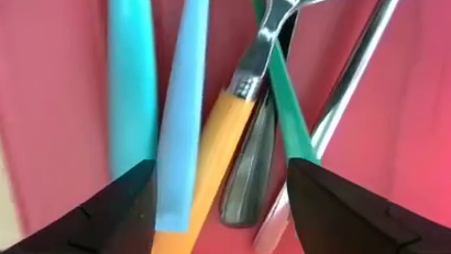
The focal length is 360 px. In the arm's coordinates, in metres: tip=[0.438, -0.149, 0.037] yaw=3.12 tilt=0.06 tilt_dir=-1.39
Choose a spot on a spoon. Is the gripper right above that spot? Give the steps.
Spoon: pixel (323, 131)
Spot straight below the gripper: (225, 144)
Gap right in the image ~ 0.039 m
Gap up in the image ~ 0.003 m
Image right, in the arm's axes = (cos(yaw), sin(yaw)) = (cos(3.12), sin(3.12)) = (-1.000, 0.022)
Image up, in the arm's axes = (-sin(yaw), cos(yaw)) = (-0.022, -1.000)
Move = gap right * image right + gap up * image up = 0.039 * (-1.000, 0.022) + 0.003 * (-0.022, -1.000) = (-0.039, -0.002) m
Target = tip + move = (0.438, -0.149) + (-0.039, -0.002) = (0.399, -0.151) m
Length of the move = sqrt((-0.039)**2 + (-0.002)**2) = 0.039 m
Lined up (within 0.02 m)? 0.039 >= 0.02, so no
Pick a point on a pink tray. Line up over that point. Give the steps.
Pink tray: pixel (441, 142)
Spot straight below the gripper: (225, 144)
Gap right in the image ~ 0.093 m
Gap up in the image ~ -0.005 m
Image right, in the arm's axes = (cos(yaw), sin(yaw)) = (cos(3.12), sin(3.12)) = (-1.000, 0.022)
Image up, in the arm's axes = (-sin(yaw), cos(yaw)) = (-0.022, -1.000)
Move = gap right * image right + gap up * image up = 0.093 * (-1.000, 0.022) + (-0.005) * (-0.022, -1.000) = (-0.093, 0.007) m
Target = tip + move = (0.438, -0.149) + (-0.093, 0.007) = (0.345, -0.142) m
Length of the move = sqrt((-0.093)**2 + 0.007**2) = 0.093 m
Already lined up (within 0.02 m)? 0.093 >= 0.02, so no
